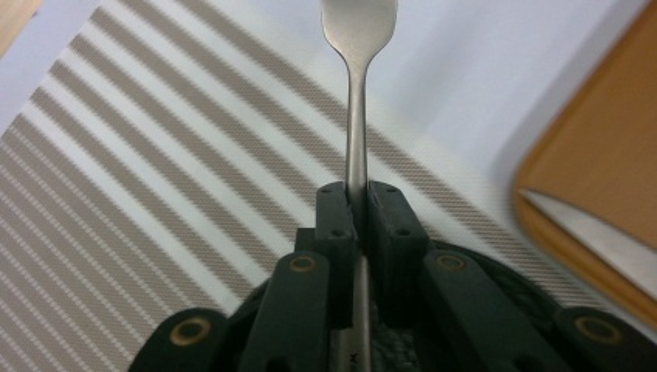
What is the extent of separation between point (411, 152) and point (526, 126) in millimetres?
61

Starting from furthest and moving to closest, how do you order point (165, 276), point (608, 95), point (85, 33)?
point (85, 33), point (165, 276), point (608, 95)

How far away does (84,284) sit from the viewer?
21.0cm

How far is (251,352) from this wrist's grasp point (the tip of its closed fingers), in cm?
7.1

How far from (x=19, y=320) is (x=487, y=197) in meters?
0.30

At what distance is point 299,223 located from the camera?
0.19m

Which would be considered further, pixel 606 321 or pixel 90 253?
pixel 90 253

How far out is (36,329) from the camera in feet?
0.70

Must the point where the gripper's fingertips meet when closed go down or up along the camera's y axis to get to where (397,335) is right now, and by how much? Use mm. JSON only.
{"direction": "down", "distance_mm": 69}

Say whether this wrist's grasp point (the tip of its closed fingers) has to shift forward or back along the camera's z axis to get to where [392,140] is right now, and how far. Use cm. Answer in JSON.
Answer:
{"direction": "forward", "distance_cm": 7.4}

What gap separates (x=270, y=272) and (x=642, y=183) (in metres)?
0.20

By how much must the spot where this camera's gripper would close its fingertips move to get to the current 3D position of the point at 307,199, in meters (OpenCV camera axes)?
(-0.022, 0.001, 0.080)

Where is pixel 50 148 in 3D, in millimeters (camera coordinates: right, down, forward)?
(-186, -25, 223)

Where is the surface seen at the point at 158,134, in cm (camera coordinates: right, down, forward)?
(-10.6, -3.2, 21.1)

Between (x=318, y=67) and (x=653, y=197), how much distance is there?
183 millimetres

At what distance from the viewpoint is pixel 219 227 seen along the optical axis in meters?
0.20

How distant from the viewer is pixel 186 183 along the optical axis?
20.5 centimetres

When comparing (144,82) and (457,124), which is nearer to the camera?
(457,124)

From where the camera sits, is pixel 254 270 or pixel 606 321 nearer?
pixel 606 321

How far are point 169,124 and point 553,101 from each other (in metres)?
0.22

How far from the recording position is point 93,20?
226 millimetres

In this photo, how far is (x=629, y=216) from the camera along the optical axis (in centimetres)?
16.1

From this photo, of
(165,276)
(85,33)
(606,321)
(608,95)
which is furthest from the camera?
(85,33)

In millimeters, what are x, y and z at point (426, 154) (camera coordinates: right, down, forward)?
(55, -17, 183)

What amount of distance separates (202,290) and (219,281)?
0.01 meters

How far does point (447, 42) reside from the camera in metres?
0.19

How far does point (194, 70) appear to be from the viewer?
211 mm
